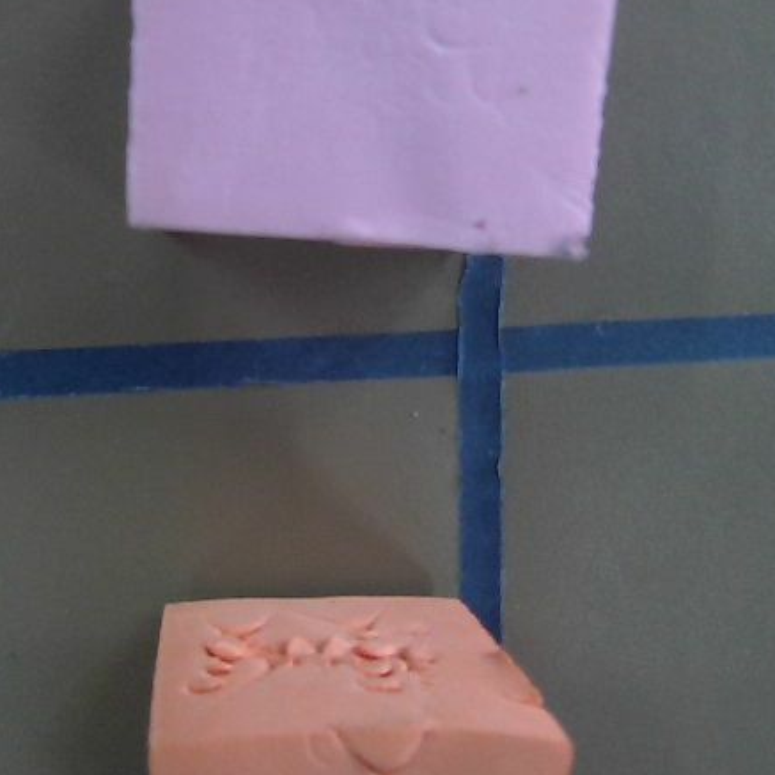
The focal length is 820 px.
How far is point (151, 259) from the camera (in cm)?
16.6
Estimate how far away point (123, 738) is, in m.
0.181
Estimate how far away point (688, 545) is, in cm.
18.6
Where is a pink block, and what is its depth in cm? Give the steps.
Position in the image: (375, 87)
Opposite edges: (133, 74), (603, 93)
Span in pixels = sqrt((603 - 133)**2 + (93 - 74)**2) = 470 px
Actual span ~ 6.2 cm
Distance from the camera = focal length * actual span / span in pixels = 820 * 6.2 / 470 = 10.8 cm
